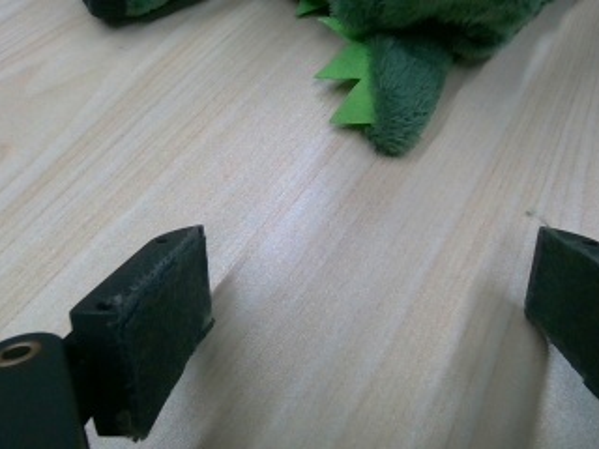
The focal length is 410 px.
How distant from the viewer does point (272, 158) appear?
12.5cm

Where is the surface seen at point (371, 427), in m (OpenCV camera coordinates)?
(0.016, 0.045, 0.089)

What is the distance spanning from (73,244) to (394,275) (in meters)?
0.088

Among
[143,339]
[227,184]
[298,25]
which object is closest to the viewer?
[143,339]

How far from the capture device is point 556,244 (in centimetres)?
7.4

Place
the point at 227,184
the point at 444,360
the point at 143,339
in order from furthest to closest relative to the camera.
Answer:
the point at 227,184 → the point at 444,360 → the point at 143,339

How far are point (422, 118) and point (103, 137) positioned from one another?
0.100 meters

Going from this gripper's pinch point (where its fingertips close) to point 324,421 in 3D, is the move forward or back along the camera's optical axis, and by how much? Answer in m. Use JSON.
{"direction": "back", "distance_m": 0.021}

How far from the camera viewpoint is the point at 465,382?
0.091 meters

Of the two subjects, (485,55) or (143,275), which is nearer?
(143,275)

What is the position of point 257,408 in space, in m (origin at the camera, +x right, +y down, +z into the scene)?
(-0.009, 0.042, 0.093)

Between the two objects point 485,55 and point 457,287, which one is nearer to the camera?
point 457,287

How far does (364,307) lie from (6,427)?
7.5 centimetres

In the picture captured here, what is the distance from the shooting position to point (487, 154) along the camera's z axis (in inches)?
4.74

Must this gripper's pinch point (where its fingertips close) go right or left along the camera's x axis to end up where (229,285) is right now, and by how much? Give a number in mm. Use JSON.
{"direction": "left", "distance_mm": 38}

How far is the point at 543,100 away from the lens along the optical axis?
129mm

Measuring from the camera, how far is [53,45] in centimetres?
15.6

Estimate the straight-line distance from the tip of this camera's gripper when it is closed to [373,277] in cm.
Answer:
1.0

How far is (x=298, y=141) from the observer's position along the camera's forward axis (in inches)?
5.02

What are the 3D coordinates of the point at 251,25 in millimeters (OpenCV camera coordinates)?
(-18, -76, 155)

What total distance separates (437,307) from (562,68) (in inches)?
4.02

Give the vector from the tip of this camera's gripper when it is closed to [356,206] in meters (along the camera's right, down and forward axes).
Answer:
(-0.003, -0.012, 0.004)

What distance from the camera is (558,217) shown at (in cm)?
10.9

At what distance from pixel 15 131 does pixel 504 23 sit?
160 millimetres

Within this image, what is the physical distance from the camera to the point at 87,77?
147mm

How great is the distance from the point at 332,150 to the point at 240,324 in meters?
0.058

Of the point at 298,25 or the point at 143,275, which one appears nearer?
the point at 143,275
